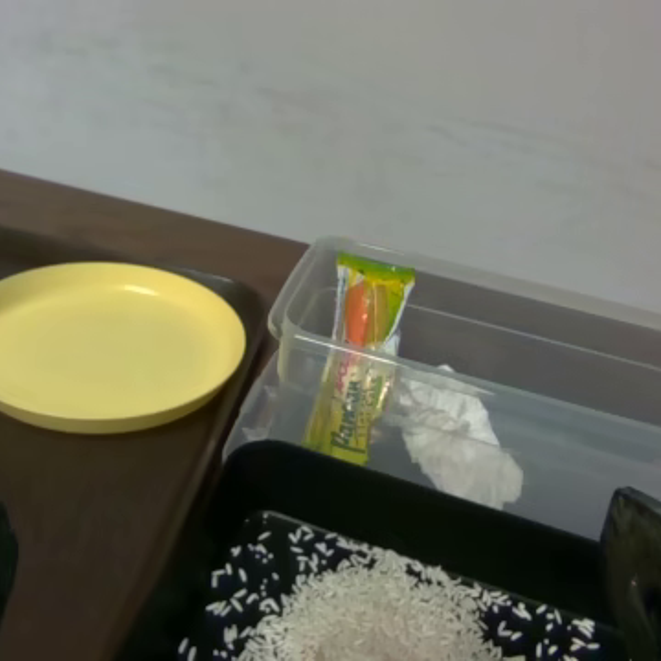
- The plate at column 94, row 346, left of the hand or right of it? Tell me briefly.
- Left, no doubt.
- how much left or right till im lined up with the white tissue
Answer in mm. Tell me briefly.
- Should be 86 millimetres to the right.
- Does the snack wrapper lie left or right of the jaws? Tell me briefly.
- Right, I think.
- How much approach distance remains between the fingertips and the white tissue, in mm? Tell me briefly.
- 200 millimetres from the fingertips.
